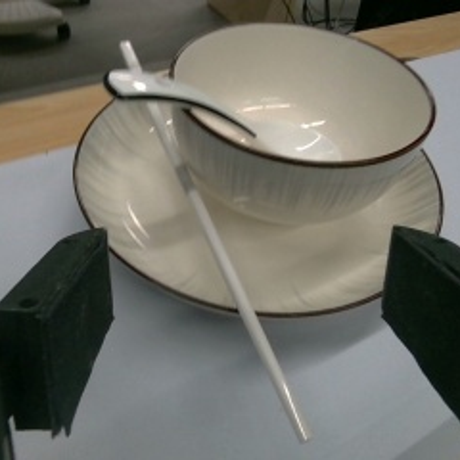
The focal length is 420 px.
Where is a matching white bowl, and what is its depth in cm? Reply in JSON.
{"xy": [334, 102], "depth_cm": 22.1}
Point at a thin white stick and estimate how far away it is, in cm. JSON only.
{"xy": [257, 342], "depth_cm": 14.2}
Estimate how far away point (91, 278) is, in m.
0.085
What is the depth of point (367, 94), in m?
0.209
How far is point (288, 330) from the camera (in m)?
0.184
